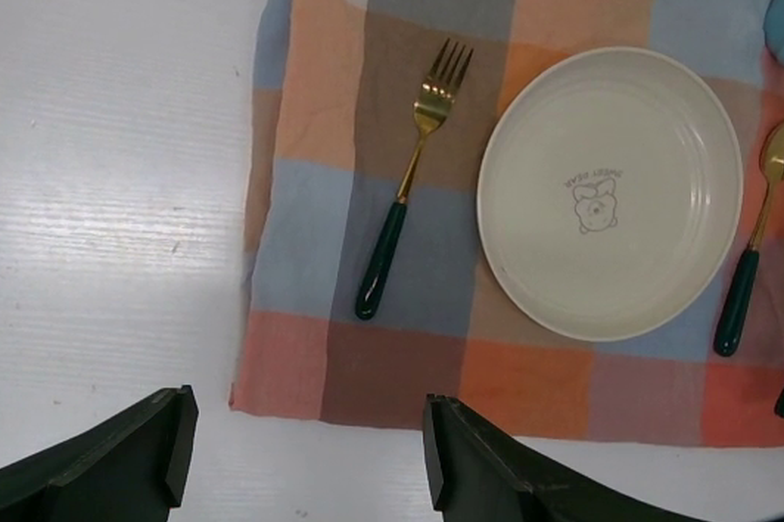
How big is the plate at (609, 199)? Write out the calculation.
Real span: about 19.9 cm
Opposite edges: (610, 49), (610, 339)
Apparent span = 339 - 49 = 290 px
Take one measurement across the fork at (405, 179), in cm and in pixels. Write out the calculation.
Real span: about 19.3 cm
Opposite edges: (355, 313), (457, 43)
Apparent span = sqrt((457 - 355)^2 + (313 - 43)^2) = 289 px
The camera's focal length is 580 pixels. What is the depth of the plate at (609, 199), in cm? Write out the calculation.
Depth = focal length * real span / apparent span = 580 * 19.9 / 290 = 39.8 cm
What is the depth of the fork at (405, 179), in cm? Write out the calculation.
Depth = focal length * real span / apparent span = 580 * 19.3 / 289 = 38.7 cm
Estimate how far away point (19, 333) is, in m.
0.381
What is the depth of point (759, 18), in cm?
41.1
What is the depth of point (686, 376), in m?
0.453
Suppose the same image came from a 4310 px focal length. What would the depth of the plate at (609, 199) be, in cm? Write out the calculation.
Depth = focal length * real span / apparent span = 4310 * 19.9 / 290 = 295.8 cm
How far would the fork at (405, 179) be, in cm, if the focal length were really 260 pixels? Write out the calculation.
Depth = focal length * real span / apparent span = 260 * 19.3 / 289 = 17.4 cm
